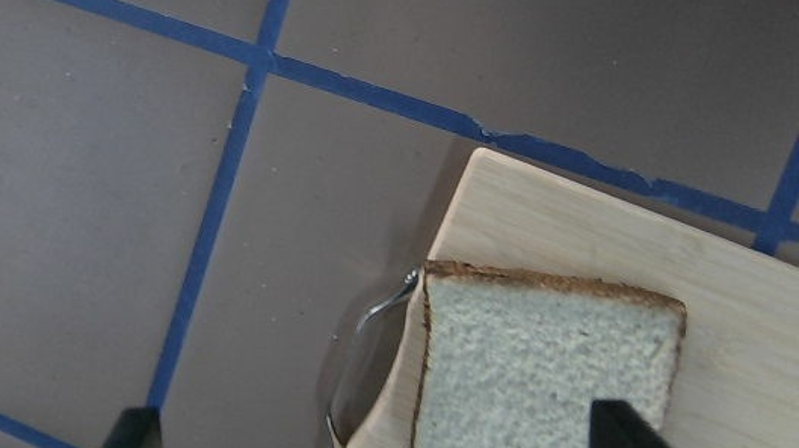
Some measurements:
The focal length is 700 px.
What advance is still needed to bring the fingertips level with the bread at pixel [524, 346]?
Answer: About 0.129 m
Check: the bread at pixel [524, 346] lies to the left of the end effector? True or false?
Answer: False
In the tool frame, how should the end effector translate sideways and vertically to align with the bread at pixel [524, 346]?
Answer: Right: 0.073 m, down: 0.029 m
